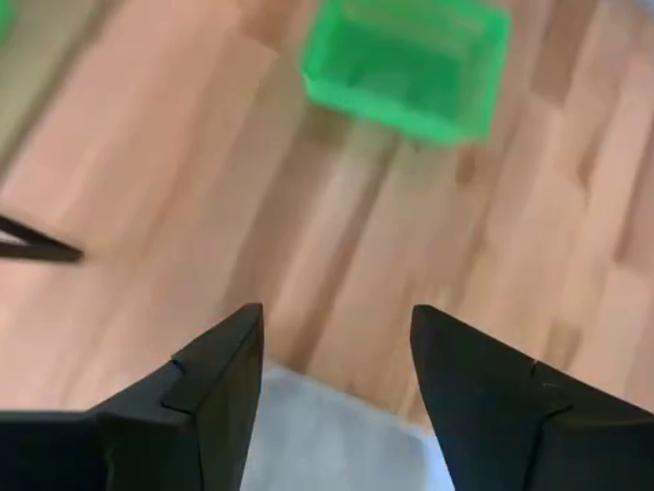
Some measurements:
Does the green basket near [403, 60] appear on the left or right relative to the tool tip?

Right.

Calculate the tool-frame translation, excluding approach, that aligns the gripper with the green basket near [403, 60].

Right: 3.1 in and up: 3.2 in.

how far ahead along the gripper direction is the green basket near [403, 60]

About 13.4 in.

